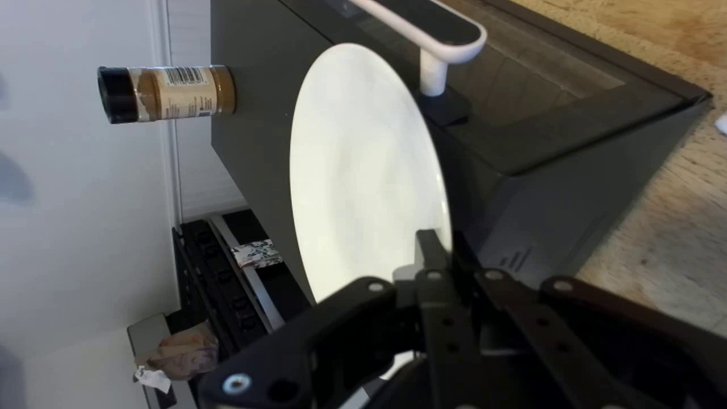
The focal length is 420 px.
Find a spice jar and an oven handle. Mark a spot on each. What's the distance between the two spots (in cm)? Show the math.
Spice jar: pixel (167, 94), depth ≈ 33.9 cm
Oven handle: pixel (437, 34), depth ≈ 16.5 cm
Difference in the image plane ≈ 19.1 cm
Depth difference = 33.9 - 16.5 = 17.4 cm
Distance = √(difference in the image plane² + depth difference²) = √(19.1² + 17.4²) = 25.8 cm
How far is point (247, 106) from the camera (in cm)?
35.6
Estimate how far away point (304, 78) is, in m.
0.26
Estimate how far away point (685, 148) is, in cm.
27.5
